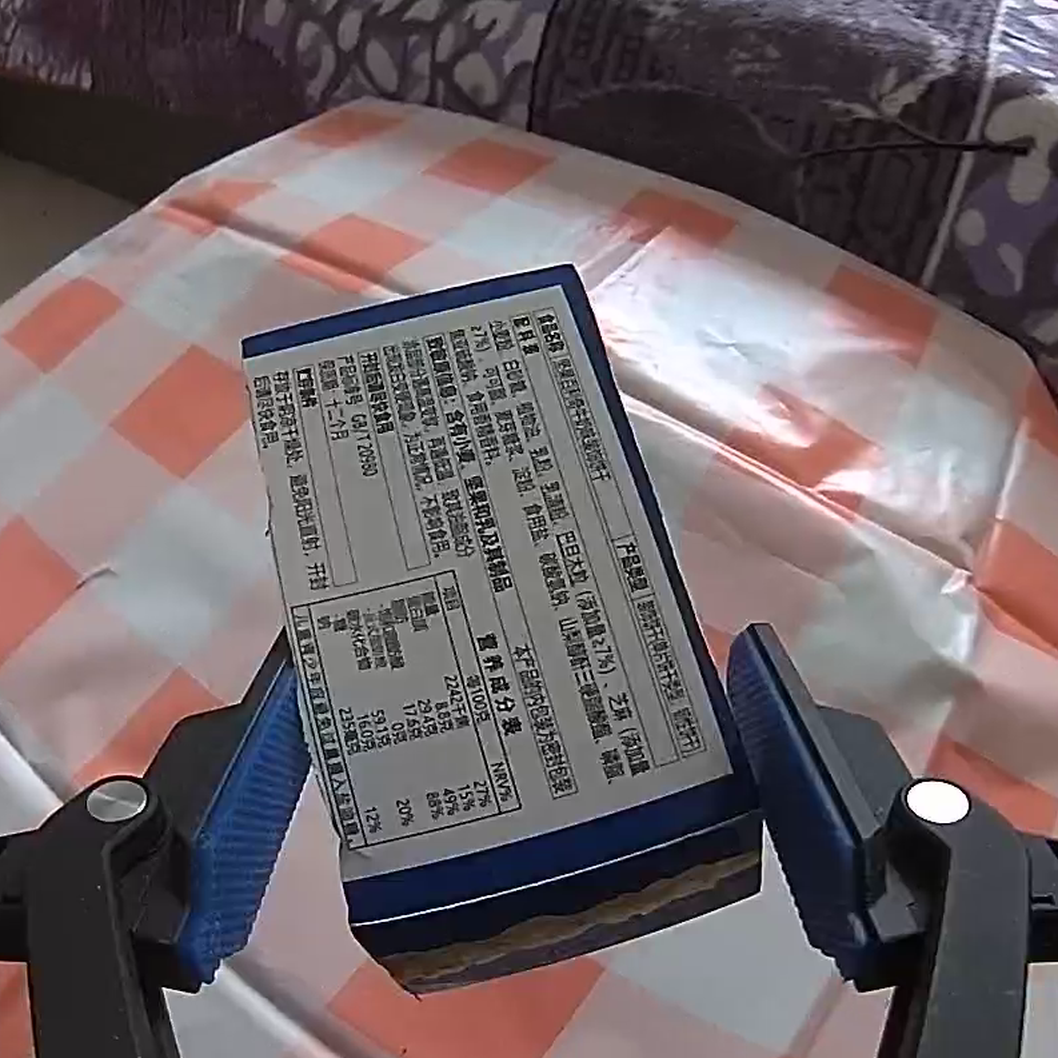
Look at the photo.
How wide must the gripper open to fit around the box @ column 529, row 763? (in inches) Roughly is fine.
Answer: That'd be about 2 in.
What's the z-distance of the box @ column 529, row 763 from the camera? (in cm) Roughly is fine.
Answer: Depth: 9 cm.
